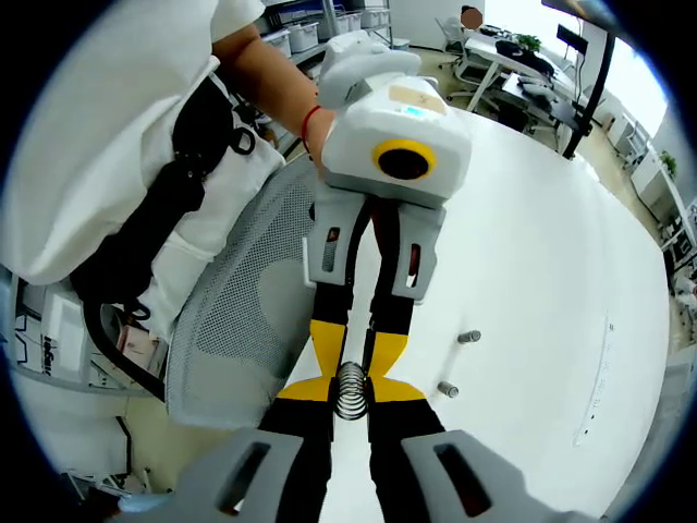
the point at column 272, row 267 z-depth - 12.6 inches
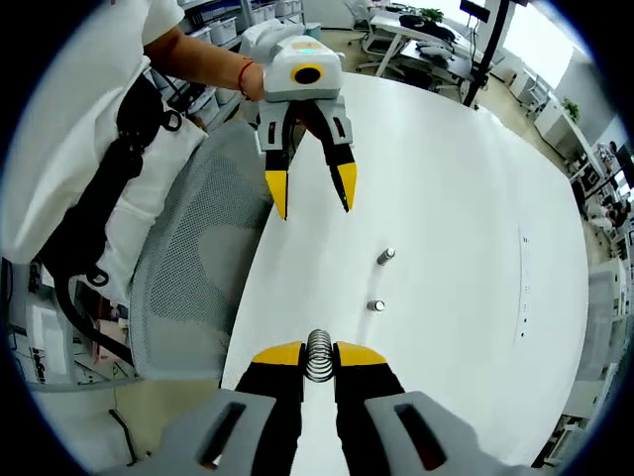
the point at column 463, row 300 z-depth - 12.0 inches
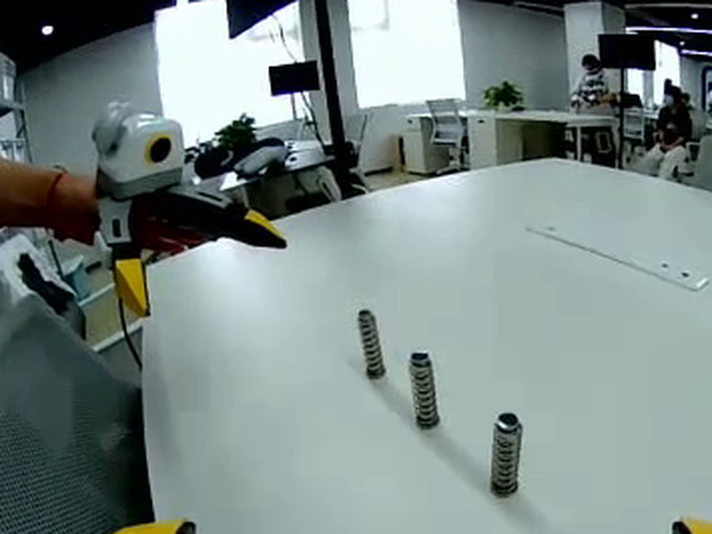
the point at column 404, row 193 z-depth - 37.3 inches
